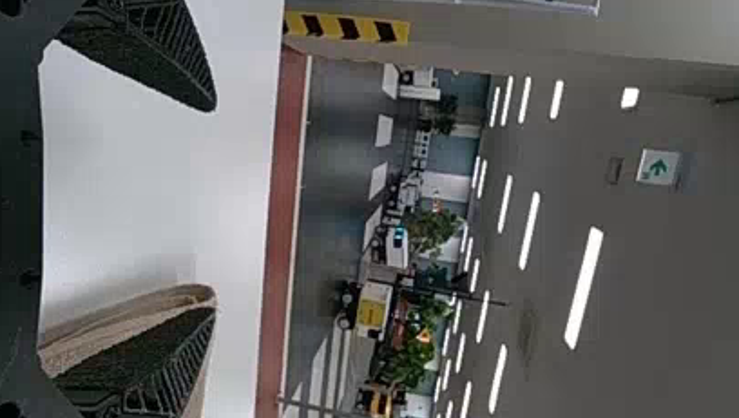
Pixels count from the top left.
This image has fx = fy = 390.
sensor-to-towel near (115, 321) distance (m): 0.29
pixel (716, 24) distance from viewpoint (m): 1.66
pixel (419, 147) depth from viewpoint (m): 13.51
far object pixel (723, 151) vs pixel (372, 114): pixel (372, 114)
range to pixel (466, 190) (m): 13.42
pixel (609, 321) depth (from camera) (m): 3.36
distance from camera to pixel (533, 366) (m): 5.19
